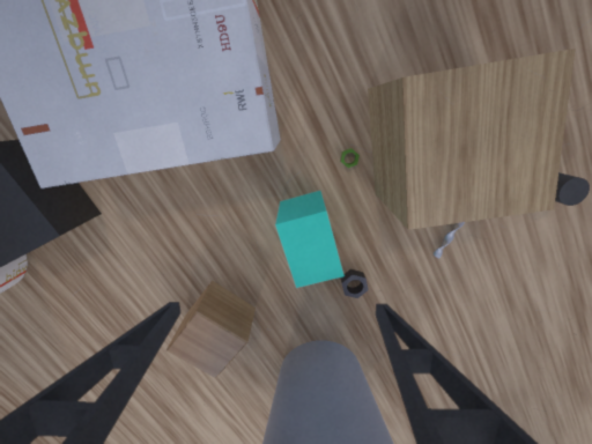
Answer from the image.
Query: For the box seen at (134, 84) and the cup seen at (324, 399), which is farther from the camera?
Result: The cup.
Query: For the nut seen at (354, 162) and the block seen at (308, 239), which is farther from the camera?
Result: The nut.
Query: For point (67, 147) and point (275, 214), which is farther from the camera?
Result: Point (275, 214).
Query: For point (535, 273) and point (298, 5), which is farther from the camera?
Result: Point (535, 273).
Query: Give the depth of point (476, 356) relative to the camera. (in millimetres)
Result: 230 mm.
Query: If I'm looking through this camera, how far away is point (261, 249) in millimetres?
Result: 202 mm.
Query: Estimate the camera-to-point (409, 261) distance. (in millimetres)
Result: 204 mm.
